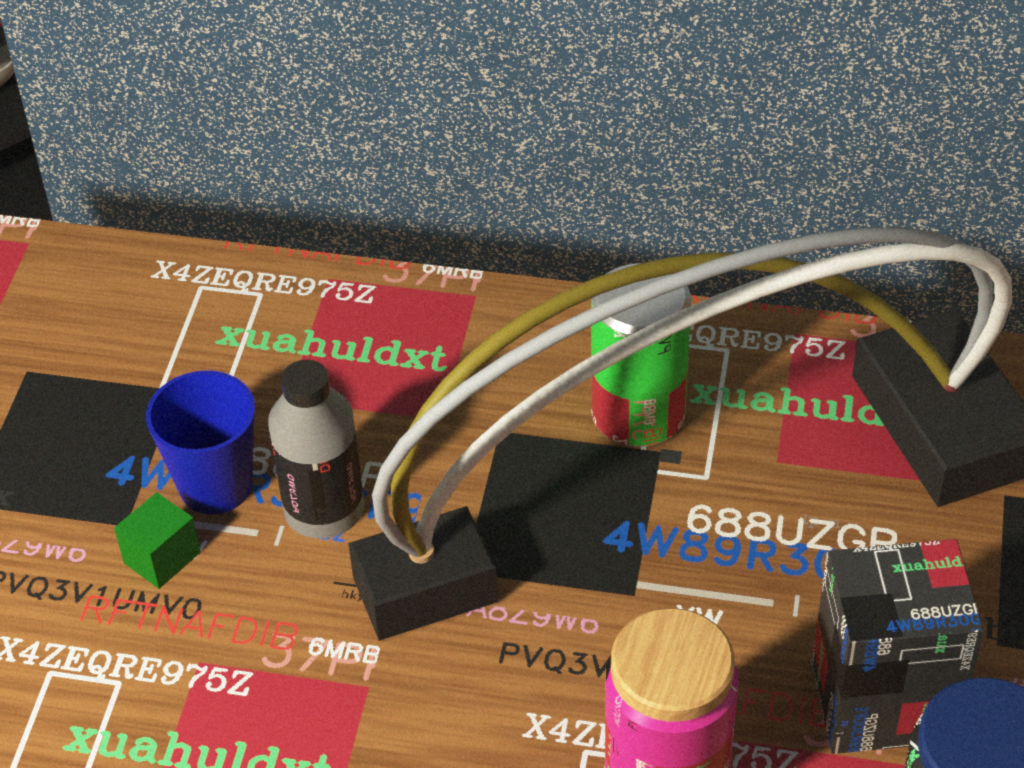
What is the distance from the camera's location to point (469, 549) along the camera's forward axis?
138.9cm

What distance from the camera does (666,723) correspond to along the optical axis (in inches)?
47.61

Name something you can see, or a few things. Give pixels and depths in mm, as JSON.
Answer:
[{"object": "cup", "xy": [202, 425], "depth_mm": 1476}, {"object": "block", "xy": [157, 540], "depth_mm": 1405}]

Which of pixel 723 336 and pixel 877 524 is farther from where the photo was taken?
pixel 723 336

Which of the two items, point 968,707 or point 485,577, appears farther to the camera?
point 485,577

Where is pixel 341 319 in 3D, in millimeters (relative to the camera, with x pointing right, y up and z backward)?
(-126, 48, -1586)

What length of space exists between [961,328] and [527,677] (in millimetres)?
402

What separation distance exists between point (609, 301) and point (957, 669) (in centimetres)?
30.5

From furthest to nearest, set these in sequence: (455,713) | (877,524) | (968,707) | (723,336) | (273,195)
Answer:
(273,195)
(723,336)
(877,524)
(455,713)
(968,707)

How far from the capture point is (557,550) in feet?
4.724

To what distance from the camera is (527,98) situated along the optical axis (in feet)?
6.030

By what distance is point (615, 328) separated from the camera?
1411mm

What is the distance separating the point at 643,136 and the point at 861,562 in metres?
0.659

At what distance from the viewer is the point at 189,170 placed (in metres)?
1.981

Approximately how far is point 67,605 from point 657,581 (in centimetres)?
39.0

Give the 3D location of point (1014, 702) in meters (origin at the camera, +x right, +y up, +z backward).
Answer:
(0.285, -0.181, -1.218)

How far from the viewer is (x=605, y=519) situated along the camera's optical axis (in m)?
1.456

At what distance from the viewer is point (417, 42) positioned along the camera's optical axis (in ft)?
5.952
